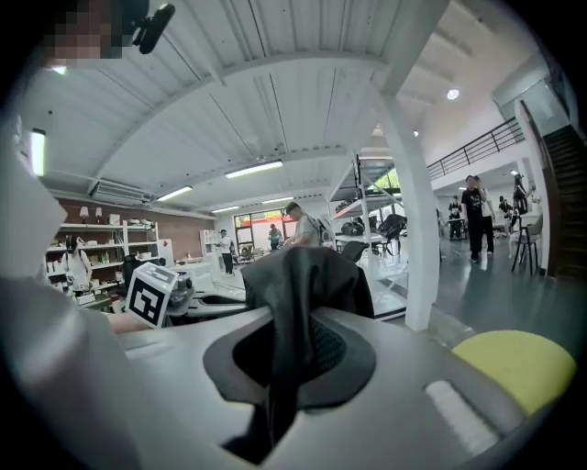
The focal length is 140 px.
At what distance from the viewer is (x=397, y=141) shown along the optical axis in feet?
3.366

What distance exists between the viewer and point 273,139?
2139 millimetres

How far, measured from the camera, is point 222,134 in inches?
69.68

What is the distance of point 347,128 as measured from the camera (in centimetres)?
196.6

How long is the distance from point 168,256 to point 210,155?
315.8 centimetres

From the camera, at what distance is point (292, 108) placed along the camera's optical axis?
1.511 metres

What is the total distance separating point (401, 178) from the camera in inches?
44.29

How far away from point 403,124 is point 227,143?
100.30 inches

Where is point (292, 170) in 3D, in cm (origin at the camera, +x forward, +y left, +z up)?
(336.4, 4.2, 163.9)

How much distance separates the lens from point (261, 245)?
4606 millimetres

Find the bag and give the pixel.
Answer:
(298,276)

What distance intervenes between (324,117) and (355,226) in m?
1.820

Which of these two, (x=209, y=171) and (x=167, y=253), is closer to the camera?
(x=209, y=171)

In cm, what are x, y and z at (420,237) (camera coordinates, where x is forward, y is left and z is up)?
(98.9, -114.5, -3.0)

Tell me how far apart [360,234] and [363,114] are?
6.079 feet

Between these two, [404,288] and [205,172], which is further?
[205,172]

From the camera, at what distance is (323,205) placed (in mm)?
4590

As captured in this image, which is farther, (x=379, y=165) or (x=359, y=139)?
(x=359, y=139)
